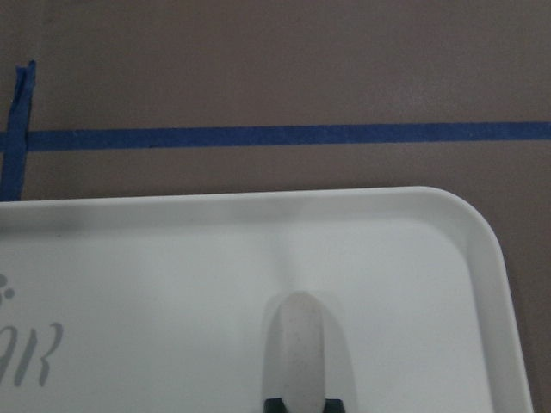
<question>Guess how far pixel (65,86) is from the lens. Tell me briefly.</question>
<answer>Pixel (65,86) sits about 7.6 in away.</answer>
<question>Guess how far pixel (91,229) is from the lens. Tell me briefly.</question>
<answer>Pixel (91,229) sits about 6.7 in away.</answer>
<question>Guess how far pixel (445,212) is from the lens. Tell me briefly.</question>
<answer>Pixel (445,212) sits about 7.2 in away.</answer>
<question>Guess how far pixel (489,169) is from the lens. Tell me briefly.</question>
<answer>Pixel (489,169) sits about 7.7 in away.</answer>
